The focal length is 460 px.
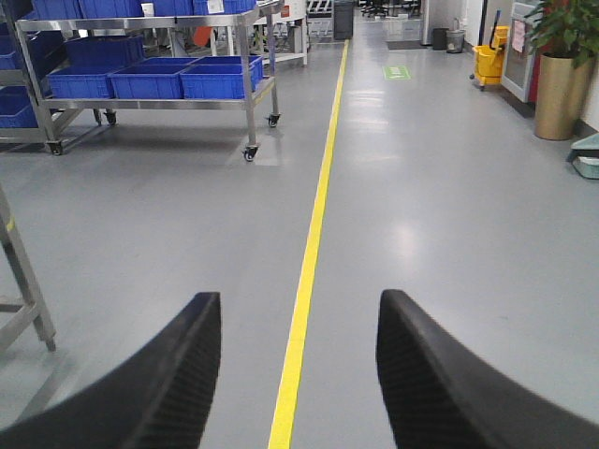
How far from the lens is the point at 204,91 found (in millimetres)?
3002

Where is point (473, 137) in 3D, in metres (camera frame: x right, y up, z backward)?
(1.236, 0.512, -3.301)

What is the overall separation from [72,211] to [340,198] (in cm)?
144.5

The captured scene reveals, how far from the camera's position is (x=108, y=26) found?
2824mm

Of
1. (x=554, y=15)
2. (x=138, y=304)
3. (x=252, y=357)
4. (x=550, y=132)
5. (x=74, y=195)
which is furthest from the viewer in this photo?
(x=550, y=132)

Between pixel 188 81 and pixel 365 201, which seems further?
pixel 188 81

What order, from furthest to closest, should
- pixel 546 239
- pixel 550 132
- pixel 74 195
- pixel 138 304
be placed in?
pixel 550 132 > pixel 74 195 > pixel 546 239 > pixel 138 304

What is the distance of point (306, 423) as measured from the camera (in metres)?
1.282

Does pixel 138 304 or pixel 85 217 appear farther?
pixel 85 217

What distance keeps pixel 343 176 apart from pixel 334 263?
0.928 metres

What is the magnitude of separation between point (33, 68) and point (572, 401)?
3.412 meters

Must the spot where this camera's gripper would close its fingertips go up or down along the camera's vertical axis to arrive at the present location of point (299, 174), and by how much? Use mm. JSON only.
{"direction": "up", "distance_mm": 248}

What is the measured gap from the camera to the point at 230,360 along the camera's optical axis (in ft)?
4.908

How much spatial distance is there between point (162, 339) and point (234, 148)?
327.3cm

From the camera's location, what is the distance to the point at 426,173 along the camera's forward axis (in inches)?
109.58

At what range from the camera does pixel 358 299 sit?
5.723 feet

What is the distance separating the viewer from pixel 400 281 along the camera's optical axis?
184.1 cm

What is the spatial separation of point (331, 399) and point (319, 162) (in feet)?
6.137

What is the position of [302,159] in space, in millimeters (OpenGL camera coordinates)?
(24, 334, -3050)

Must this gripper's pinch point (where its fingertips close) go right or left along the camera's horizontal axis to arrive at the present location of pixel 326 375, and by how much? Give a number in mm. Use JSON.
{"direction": "right", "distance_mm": 83}

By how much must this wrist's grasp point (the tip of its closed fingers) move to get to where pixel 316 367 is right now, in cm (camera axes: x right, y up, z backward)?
(5.6, -46.6, -133.8)

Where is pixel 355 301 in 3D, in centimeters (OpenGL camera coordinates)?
(21.1, -34.6, -174.0)

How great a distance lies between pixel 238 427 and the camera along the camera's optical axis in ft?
4.192

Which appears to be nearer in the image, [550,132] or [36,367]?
[36,367]

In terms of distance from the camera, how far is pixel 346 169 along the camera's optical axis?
2868 millimetres

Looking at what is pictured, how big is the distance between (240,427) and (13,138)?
298.6cm

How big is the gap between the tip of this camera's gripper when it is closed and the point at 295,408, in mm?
1321
